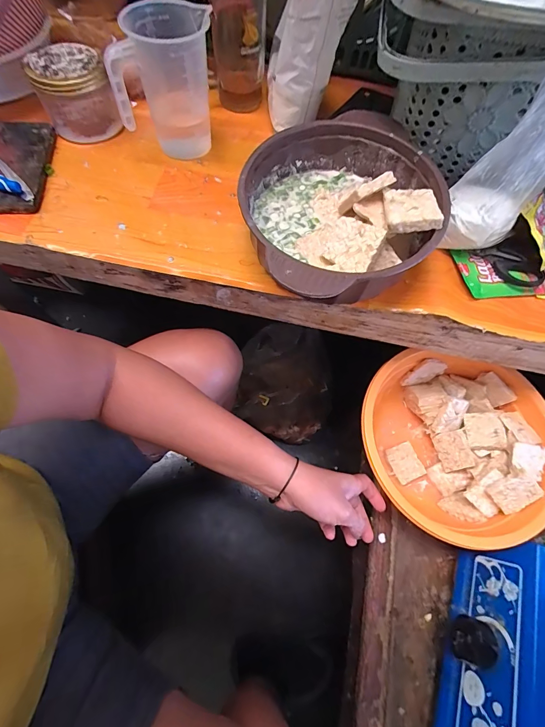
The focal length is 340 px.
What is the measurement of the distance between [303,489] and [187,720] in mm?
295

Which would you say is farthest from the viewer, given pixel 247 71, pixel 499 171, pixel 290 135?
pixel 247 71

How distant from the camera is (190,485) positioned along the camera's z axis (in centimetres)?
90.0

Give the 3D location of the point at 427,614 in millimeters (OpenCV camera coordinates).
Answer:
(211, 340, 457)

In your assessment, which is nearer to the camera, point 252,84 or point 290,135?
point 290,135

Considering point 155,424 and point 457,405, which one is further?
point 457,405

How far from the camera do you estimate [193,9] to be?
0.387 metres

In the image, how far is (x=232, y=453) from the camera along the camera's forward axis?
35.5 cm

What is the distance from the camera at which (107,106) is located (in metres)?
0.457

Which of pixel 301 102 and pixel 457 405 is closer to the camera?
pixel 301 102

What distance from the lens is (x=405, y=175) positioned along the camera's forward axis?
38.3 centimetres

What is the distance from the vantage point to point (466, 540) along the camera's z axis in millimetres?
409

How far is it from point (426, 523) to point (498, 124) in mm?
459

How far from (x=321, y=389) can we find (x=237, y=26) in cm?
68.3

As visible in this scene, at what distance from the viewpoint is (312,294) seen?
0.946ft

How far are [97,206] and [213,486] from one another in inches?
27.79

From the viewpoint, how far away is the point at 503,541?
1.315 feet

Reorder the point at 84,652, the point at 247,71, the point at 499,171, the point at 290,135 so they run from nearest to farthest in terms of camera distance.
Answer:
1. the point at 499,171
2. the point at 290,135
3. the point at 84,652
4. the point at 247,71

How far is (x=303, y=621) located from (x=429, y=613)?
1.360 feet

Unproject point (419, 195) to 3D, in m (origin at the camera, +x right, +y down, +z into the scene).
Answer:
(0.146, -0.167, 0.335)

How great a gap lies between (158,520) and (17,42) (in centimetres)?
96.4

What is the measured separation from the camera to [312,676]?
2.298 feet

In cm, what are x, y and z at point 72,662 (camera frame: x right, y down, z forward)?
(-23.8, 35.5, 40.1)
